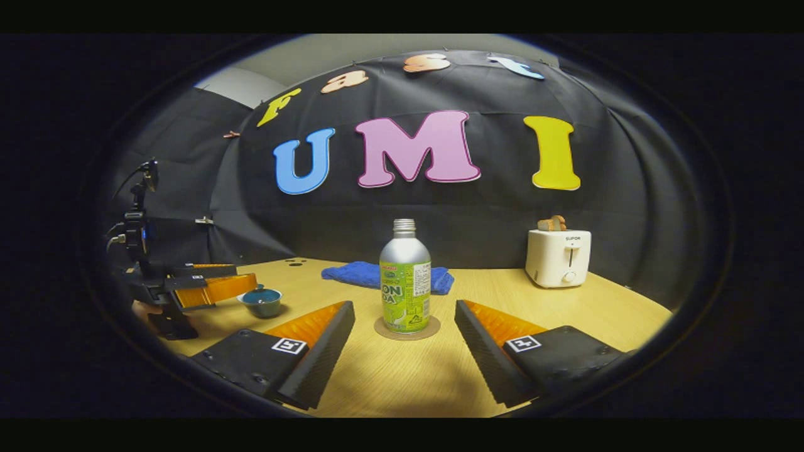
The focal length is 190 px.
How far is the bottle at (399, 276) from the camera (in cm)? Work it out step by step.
Actual size ≈ 5.9 cm
Opposite edges: (380, 276), (430, 276)
Size in pixels = 430 − 380 = 50 px
Depth = focal length × actual size ÷ size in pixels = 190 × 5.9 ÷ 50 = 22.4 cm
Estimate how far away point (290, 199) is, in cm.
62.8
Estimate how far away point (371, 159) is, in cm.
51.1
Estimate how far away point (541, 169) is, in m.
0.41
